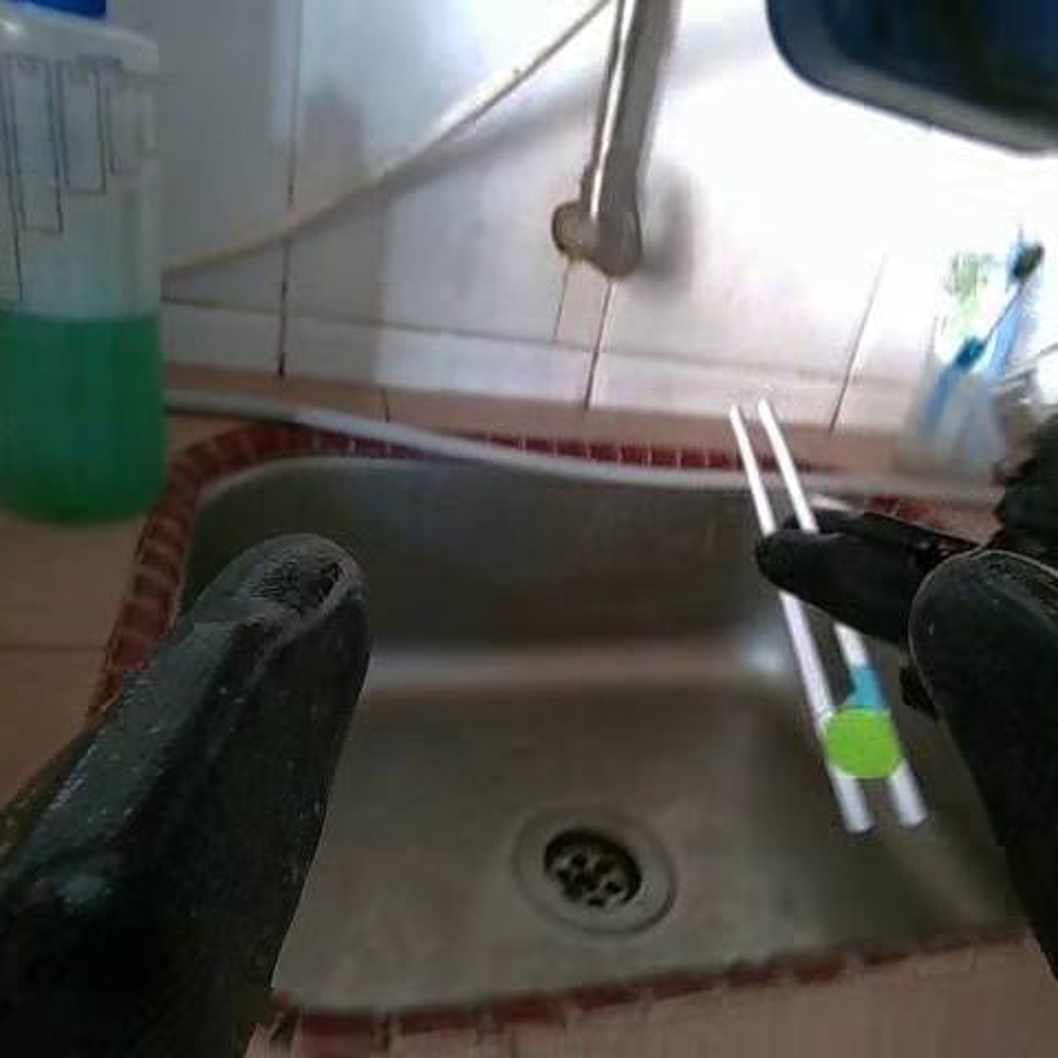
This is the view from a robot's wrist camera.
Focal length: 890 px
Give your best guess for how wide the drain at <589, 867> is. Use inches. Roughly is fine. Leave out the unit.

3

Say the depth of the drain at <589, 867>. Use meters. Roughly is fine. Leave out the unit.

0.45

